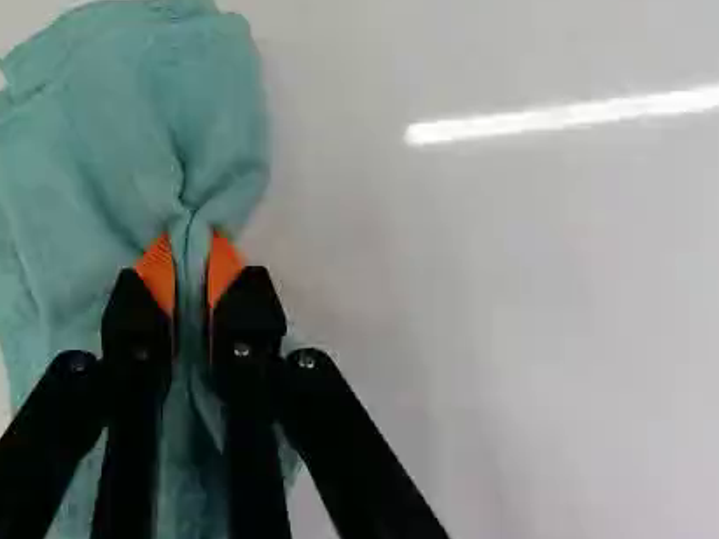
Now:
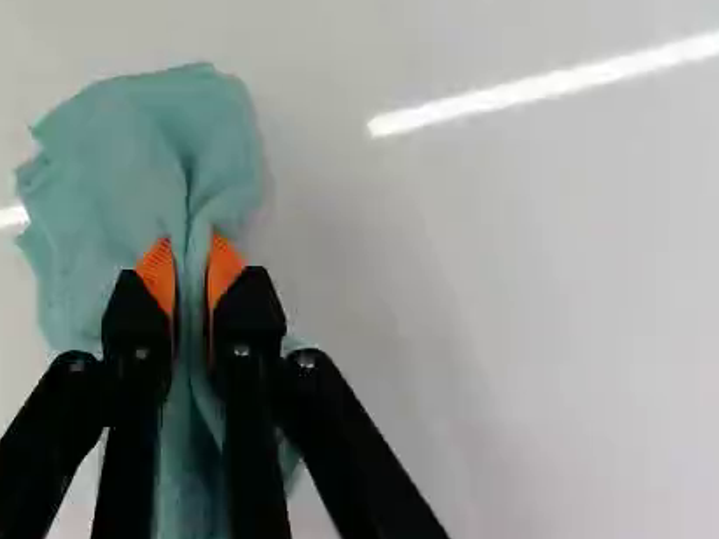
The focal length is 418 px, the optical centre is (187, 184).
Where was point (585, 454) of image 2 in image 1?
out of view
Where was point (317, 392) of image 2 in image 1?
on the gripper
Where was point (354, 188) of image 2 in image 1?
[641, 290]
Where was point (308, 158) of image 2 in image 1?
[570, 236]
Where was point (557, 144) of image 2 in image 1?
out of view
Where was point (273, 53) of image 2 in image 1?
[508, 75]
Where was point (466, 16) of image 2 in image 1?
out of view
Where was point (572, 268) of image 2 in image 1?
out of view
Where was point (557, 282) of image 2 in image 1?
out of view
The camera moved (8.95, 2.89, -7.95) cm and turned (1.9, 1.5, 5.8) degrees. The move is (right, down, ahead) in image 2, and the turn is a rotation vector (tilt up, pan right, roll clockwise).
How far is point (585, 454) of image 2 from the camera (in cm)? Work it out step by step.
In image 1: out of view, so can't triangulate
Depth by eye: about 19.2 cm
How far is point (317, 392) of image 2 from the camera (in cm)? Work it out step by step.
In image 1: it moves with the camera, so can't triangulate
Depth by eye: about 11.3 cm
